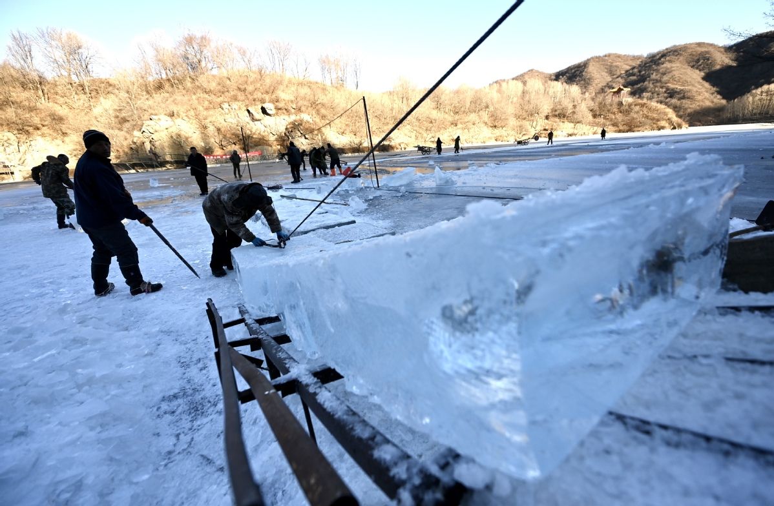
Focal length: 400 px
> Determine the length of the man in dark blue jacket at x=106, y=217. A rough figure will do. Write numbers in words.
One hundred seventy centimetres
> If I drew a straight line from the man in dark blue jacket at x=106, y=217 to the worker in camouflage jacket at x=234, y=218, how long would it be? A rough figure will do. Write numbers in words.
One hundred twenty-six centimetres
> How much is the width of the man in dark blue jacket at x=106, y=217? A rough figure will do. Write numbers in words.
Sixty-five centimetres
